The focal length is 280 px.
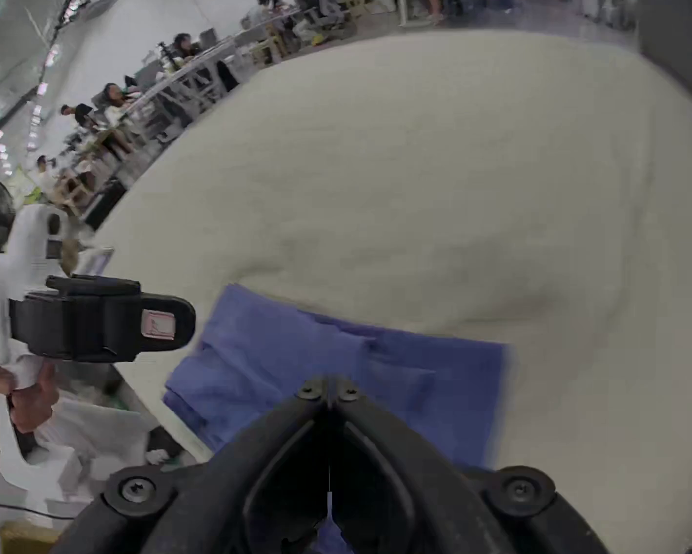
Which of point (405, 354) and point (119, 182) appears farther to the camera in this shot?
point (119, 182)

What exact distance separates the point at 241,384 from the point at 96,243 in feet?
2.870

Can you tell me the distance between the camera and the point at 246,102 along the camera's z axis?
2.864 ft

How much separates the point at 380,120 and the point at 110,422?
1135 mm

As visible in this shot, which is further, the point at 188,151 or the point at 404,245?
the point at 188,151

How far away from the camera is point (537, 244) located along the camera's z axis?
0.251 metres

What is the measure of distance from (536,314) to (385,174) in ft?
0.902

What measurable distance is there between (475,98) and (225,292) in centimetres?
56.1

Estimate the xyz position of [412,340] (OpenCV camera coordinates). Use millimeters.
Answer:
(60, 57, 241)

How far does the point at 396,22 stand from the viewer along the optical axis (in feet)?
10.647

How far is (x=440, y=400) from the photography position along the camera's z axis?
0.685 ft

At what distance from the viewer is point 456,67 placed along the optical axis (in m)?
0.540

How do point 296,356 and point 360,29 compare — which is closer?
point 296,356

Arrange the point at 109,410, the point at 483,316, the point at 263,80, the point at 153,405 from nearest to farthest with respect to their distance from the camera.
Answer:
the point at 483,316, the point at 153,405, the point at 109,410, the point at 263,80

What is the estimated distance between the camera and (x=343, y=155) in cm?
44.3

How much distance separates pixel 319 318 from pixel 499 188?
0.883ft

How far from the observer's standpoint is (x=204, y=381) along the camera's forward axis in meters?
0.266

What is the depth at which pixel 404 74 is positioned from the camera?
23.12 inches

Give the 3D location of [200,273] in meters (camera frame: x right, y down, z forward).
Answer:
(-0.227, -0.003, 0.397)

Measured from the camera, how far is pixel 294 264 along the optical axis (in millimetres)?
344

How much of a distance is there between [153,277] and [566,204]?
2.155 ft

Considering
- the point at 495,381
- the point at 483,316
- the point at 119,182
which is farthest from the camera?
the point at 119,182

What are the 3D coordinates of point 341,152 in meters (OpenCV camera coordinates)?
(-0.005, -0.217, 0.451)
